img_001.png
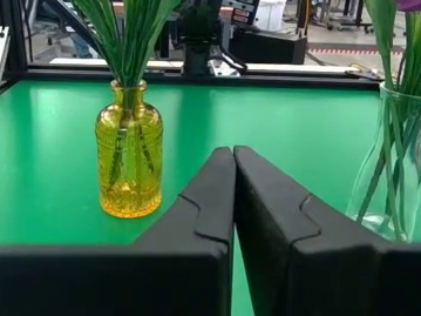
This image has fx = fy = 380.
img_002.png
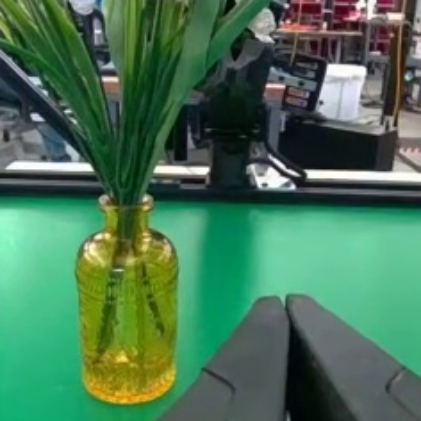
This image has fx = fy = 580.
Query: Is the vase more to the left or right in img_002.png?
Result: left
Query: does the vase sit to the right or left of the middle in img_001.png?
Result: left
